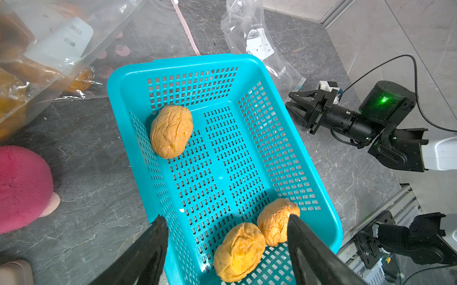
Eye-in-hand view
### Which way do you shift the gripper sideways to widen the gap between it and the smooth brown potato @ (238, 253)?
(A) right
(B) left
(B) left

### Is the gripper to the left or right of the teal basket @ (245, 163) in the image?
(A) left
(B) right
(A) left

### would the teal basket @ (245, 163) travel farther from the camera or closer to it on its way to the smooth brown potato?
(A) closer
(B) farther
(A) closer

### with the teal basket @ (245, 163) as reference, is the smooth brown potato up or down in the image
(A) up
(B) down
(B) down

